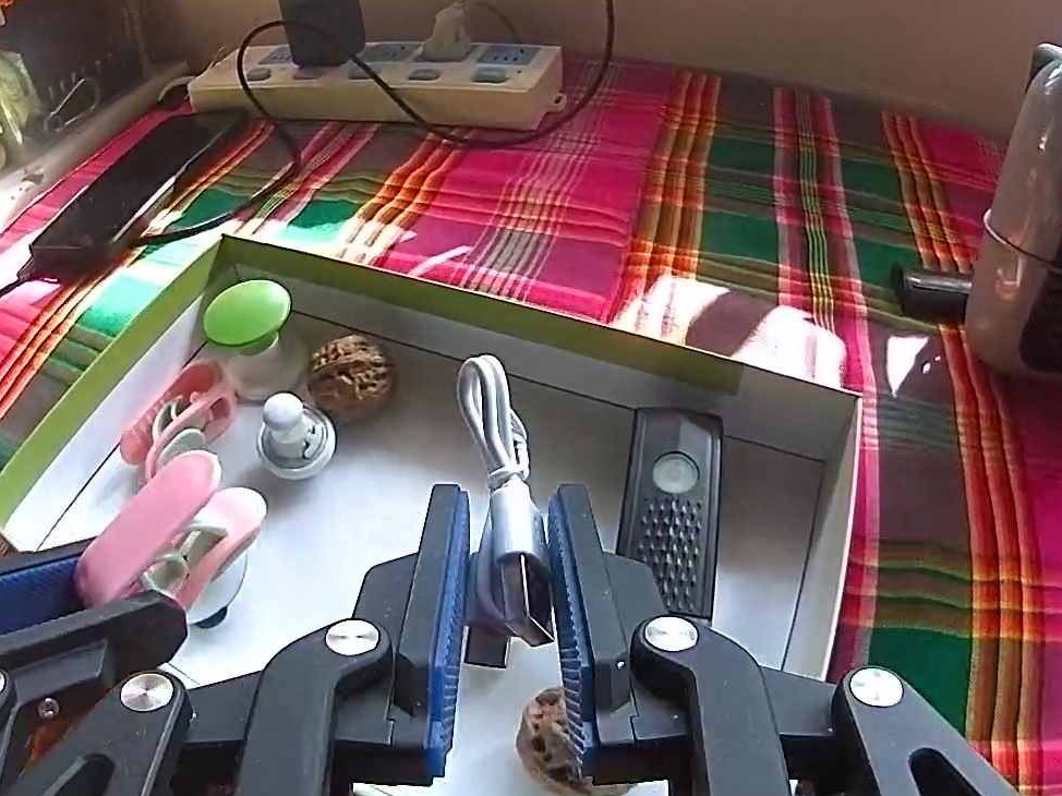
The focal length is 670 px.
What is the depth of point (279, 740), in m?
0.060
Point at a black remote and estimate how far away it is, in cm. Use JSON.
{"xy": [677, 450], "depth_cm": 18.1}
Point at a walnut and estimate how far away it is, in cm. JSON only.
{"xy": [350, 381], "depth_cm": 21.1}
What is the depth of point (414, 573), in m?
0.094
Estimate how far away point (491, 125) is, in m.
0.369
